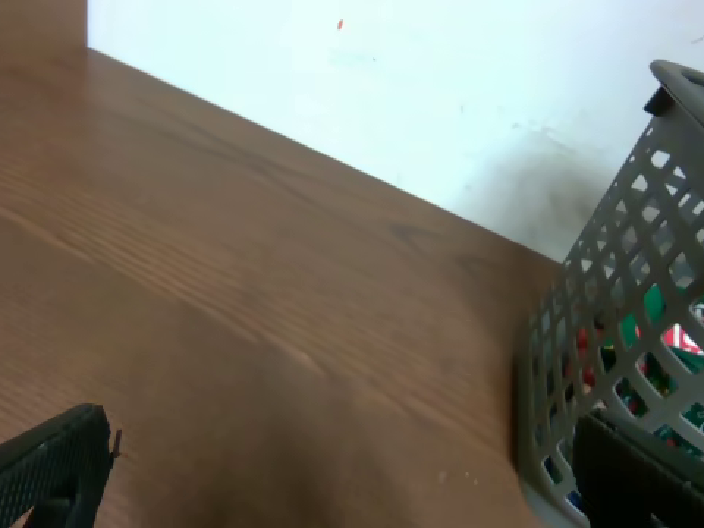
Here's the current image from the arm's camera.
**Question:** How far off is the point at x=495, y=267 from whoever took this picture?
A. 298 millimetres B. 72 millimetres C. 147 millimetres D. 606 millimetres
**Answer:** D

**Question:** For the point at x=354, y=368 and the point at x=214, y=508, whose distance to the camera is larger?
A. the point at x=354, y=368 B. the point at x=214, y=508
**Answer:** A

**Question:** Give the 3D distance separating the point at x=602, y=229 and the point at x=201, y=63.
A. 551 millimetres B. 849 millimetres
**Answer:** A

**Question:** The point at x=663, y=295 or the point at x=602, y=229: which one is nearer the camera?
A. the point at x=602, y=229 B. the point at x=663, y=295
**Answer:** B

